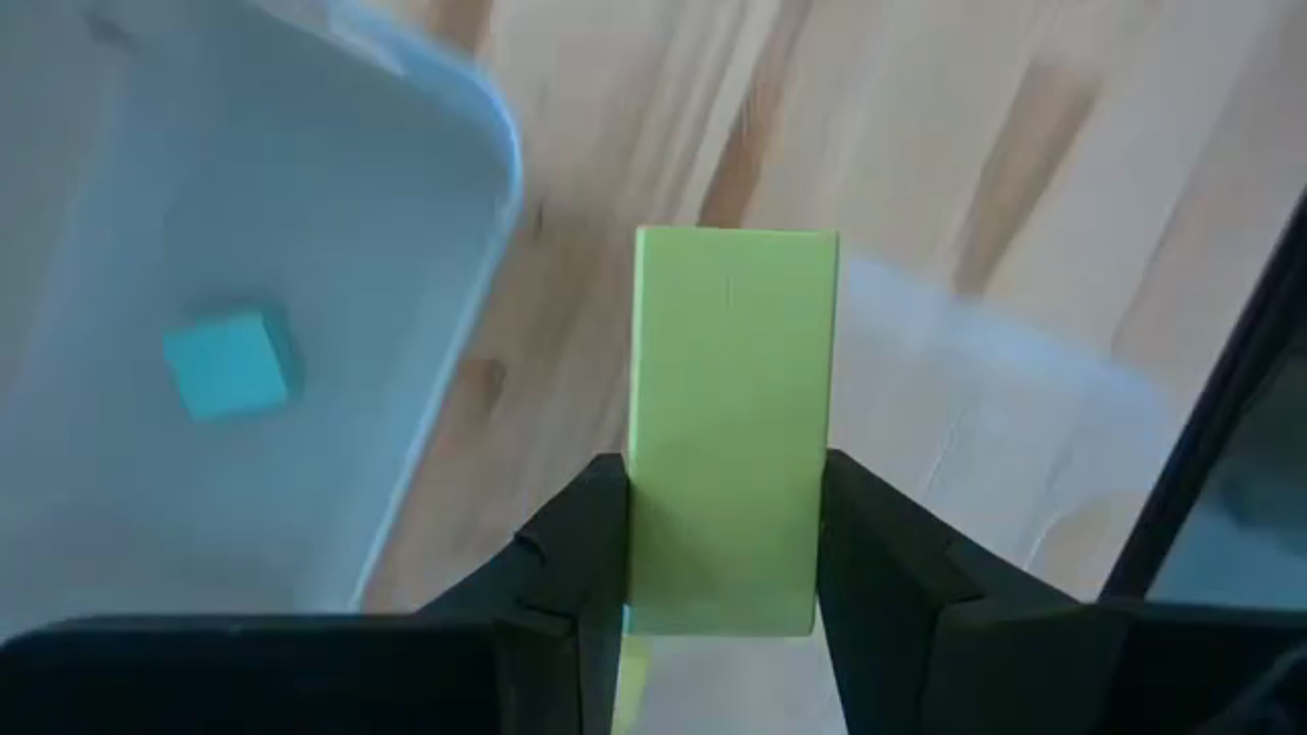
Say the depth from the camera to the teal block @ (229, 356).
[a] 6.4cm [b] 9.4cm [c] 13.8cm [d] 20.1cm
[d] 20.1cm
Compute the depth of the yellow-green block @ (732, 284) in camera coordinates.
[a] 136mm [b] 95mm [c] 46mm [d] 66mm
[b] 95mm
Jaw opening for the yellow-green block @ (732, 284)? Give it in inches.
1.1in.
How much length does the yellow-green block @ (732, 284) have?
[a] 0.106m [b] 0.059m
[b] 0.059m
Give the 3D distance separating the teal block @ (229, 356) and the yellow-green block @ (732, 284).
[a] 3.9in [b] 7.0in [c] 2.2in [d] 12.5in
[b] 7.0in
